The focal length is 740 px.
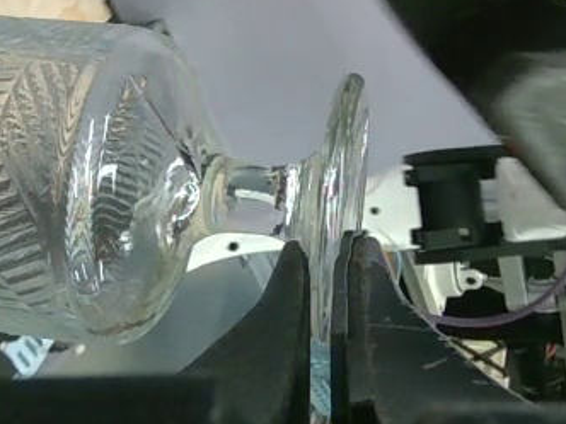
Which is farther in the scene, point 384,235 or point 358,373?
point 384,235

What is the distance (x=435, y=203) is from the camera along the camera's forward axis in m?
0.58

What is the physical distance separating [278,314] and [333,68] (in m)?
0.70

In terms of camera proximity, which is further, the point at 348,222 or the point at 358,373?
the point at 348,222

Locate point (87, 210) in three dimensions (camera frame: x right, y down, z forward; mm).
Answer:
(-35, -1, 135)

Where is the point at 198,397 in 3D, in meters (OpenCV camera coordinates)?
(-0.004, 0.008, 0.035)

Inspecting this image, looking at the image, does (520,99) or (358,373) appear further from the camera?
(520,99)

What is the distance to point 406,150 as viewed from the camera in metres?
0.82

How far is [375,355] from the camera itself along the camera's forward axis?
0.09 metres

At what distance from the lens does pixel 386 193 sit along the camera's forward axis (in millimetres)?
575

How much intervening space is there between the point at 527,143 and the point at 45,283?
4.24 inches

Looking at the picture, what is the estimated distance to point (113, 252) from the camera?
0.466 feet

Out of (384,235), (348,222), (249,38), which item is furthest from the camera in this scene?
(249,38)

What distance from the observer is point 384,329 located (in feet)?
0.31

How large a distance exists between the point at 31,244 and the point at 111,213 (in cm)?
1.5

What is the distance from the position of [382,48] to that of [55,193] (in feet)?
2.13

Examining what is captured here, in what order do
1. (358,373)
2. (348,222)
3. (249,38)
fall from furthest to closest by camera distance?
(249,38) → (348,222) → (358,373)

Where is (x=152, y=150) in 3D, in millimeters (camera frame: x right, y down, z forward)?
(-25, -12, 143)

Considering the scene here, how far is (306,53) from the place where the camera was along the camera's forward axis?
0.78m

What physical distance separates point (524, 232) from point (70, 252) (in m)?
0.48

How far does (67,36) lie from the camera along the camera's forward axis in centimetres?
14.6

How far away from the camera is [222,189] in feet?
0.50
